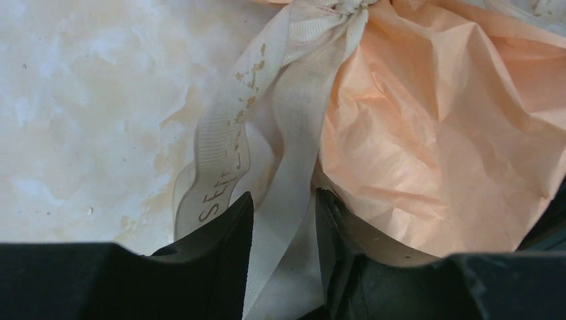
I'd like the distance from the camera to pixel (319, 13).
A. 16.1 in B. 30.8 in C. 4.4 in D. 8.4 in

C

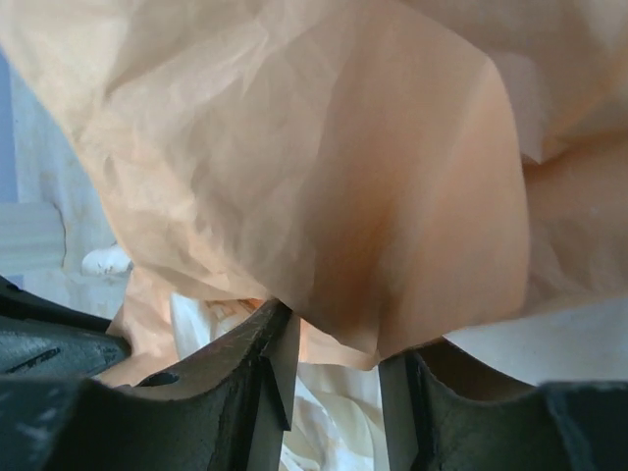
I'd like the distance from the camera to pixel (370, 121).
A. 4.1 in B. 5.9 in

A

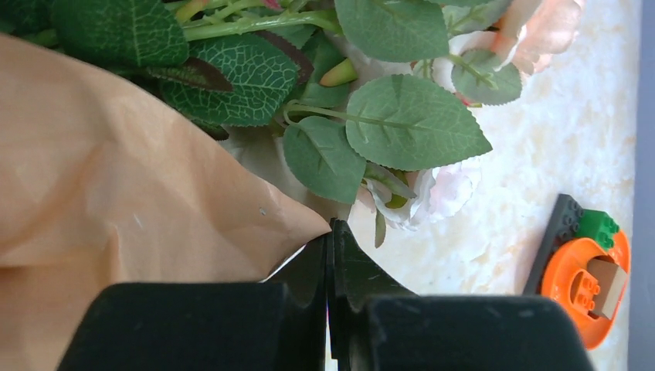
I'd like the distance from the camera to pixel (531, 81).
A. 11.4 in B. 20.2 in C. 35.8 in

A

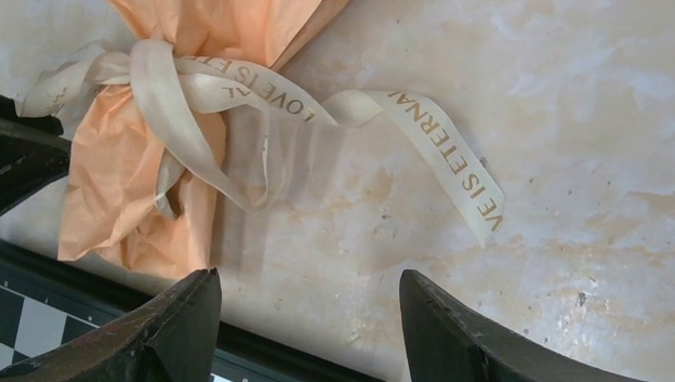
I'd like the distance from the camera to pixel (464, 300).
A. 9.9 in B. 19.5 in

A

